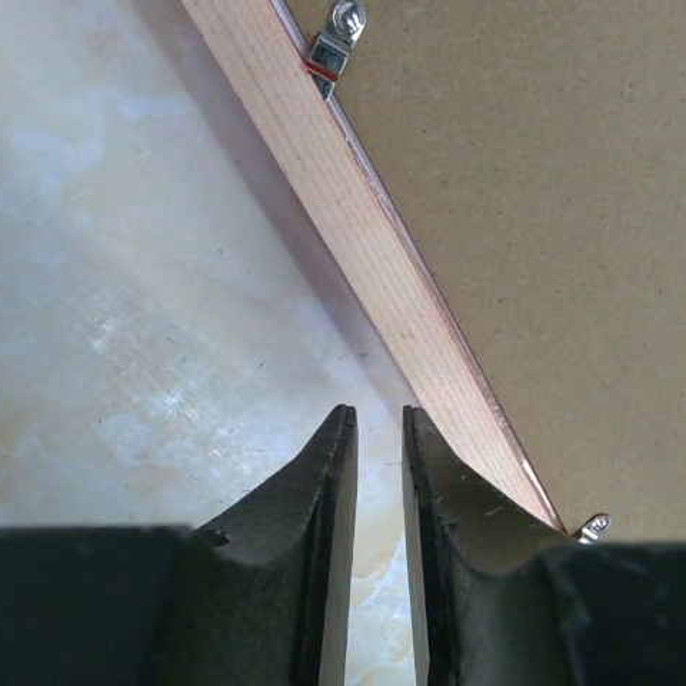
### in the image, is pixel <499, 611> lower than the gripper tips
Yes.

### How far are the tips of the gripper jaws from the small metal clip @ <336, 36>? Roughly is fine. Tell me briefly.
The small metal clip @ <336, 36> is 3 inches away.

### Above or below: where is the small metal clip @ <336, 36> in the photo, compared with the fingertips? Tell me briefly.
The small metal clip @ <336, 36> appears above the fingertips in the photo.

